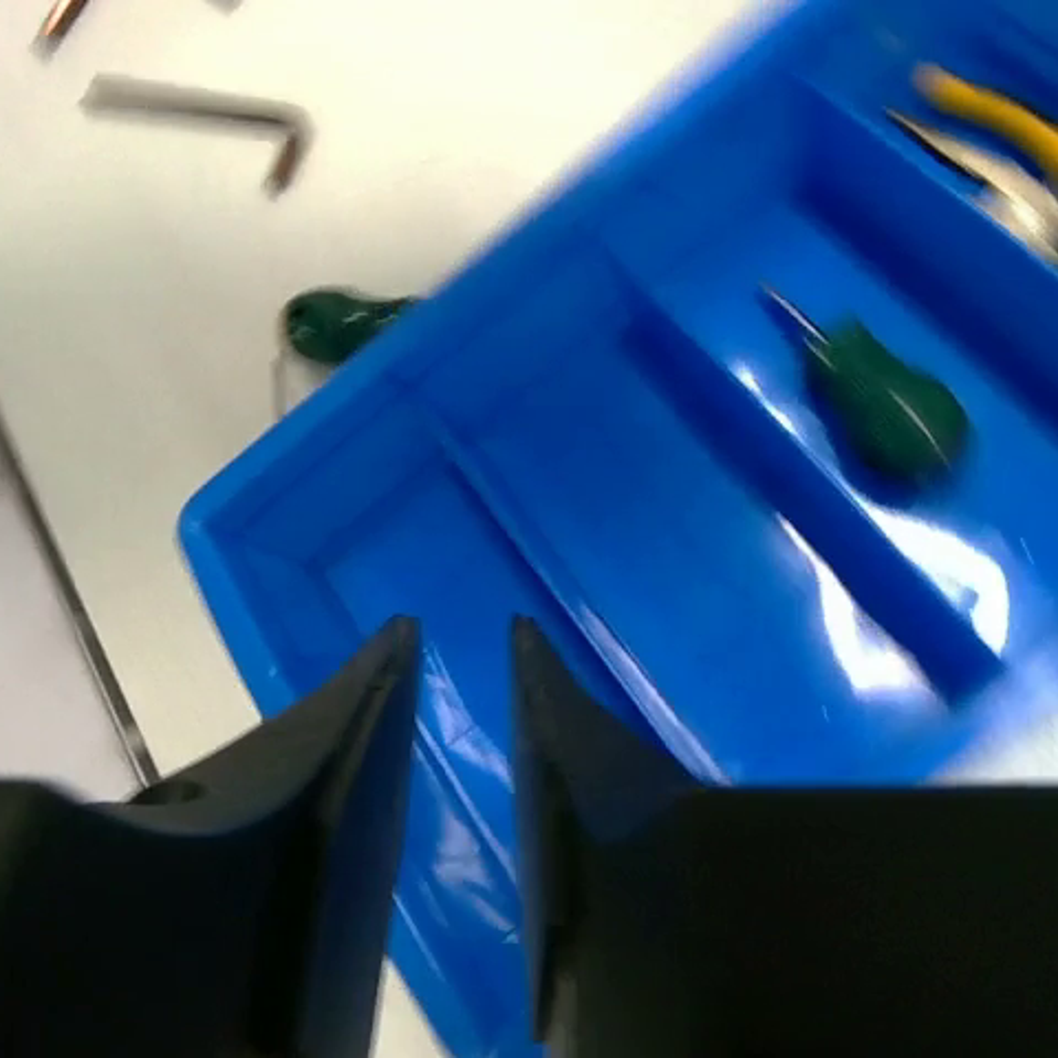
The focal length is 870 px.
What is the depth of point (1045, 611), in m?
0.27
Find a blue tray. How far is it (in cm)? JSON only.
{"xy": [583, 446], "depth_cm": 33.0}
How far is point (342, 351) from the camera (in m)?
0.35
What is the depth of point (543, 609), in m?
0.32
